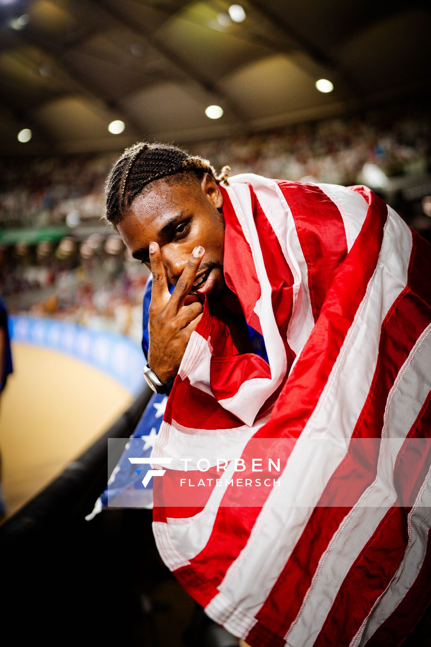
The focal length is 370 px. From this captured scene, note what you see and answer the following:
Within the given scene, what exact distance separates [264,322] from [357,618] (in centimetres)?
63

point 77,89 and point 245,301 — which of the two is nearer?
point 245,301

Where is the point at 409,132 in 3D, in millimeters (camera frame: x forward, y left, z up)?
(8594, -4513, 4442)

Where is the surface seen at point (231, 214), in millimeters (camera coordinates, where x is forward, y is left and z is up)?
(1060, -46, 312)

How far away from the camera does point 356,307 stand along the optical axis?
80 centimetres

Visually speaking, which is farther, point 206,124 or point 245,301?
point 206,124

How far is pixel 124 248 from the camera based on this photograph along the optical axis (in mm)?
12695

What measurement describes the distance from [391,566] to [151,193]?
103cm

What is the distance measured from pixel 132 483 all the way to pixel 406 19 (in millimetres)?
9005

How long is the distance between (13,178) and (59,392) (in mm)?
12905

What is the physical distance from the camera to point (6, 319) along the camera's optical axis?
2643mm

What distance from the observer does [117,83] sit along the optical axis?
935cm

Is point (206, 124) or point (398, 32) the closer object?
point (398, 32)

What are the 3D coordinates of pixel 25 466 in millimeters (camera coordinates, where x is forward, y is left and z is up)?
(3529, 1811, -1361)

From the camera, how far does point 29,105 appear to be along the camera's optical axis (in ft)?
35.5

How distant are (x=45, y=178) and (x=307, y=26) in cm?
1141

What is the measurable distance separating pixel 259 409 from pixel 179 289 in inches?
13.7

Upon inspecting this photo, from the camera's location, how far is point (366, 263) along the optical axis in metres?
0.83

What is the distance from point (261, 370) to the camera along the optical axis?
2.85 feet

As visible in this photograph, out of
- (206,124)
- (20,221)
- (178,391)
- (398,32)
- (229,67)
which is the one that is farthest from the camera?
(20,221)

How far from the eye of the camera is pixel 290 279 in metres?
0.93

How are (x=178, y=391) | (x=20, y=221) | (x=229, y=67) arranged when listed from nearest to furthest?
1. (x=178, y=391)
2. (x=229, y=67)
3. (x=20, y=221)

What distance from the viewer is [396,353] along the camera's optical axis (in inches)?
32.5
